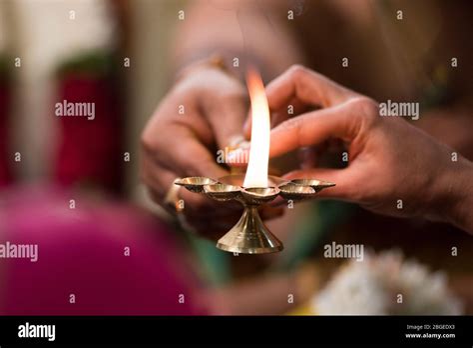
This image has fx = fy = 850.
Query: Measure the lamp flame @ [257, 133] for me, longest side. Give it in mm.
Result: Roughly 73 millimetres
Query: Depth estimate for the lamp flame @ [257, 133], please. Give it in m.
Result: Roughly 0.540 metres
